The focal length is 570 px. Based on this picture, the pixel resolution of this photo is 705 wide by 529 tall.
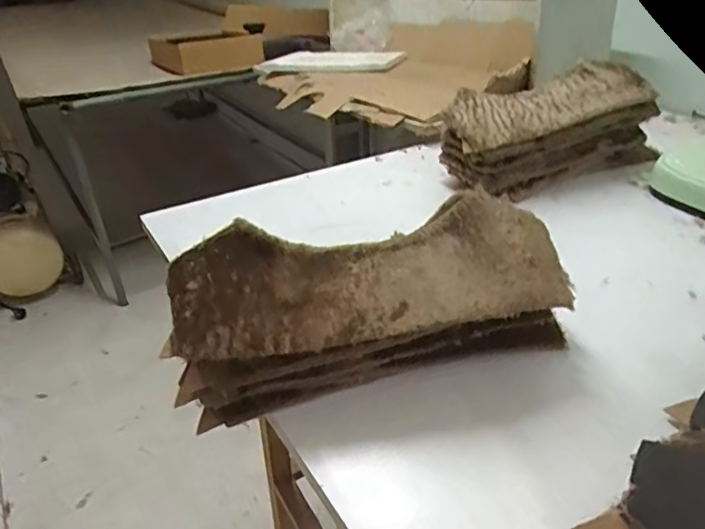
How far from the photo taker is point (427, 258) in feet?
1.718

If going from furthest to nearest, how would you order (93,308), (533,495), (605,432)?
(93,308)
(605,432)
(533,495)

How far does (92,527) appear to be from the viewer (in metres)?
1.185

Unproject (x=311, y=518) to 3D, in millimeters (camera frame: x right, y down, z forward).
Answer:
(-70, 434, 965)

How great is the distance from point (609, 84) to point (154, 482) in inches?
47.38

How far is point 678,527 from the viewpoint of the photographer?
34.9 centimetres

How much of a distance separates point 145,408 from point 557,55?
1.237m

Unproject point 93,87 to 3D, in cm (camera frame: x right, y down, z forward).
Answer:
(-63.7, -43.6, 139.6)

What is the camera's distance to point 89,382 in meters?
1.508

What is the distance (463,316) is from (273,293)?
0.531 feet

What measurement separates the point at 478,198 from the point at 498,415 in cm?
20.5

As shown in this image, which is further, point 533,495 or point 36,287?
point 36,287

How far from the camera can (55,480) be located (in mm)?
1283

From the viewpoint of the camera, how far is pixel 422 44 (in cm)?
147.1

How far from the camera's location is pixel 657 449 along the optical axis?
372 millimetres

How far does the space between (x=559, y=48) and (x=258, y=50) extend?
4.253 feet

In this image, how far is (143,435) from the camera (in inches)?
54.30

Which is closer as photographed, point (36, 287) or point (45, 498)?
point (45, 498)

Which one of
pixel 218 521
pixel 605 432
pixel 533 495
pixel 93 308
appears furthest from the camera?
pixel 93 308

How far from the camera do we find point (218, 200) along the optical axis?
84.3cm

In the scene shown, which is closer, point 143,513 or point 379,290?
point 379,290

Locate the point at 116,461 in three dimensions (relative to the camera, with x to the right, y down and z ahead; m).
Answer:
(-0.550, 0.459, 1.318)

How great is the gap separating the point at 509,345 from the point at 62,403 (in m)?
1.327
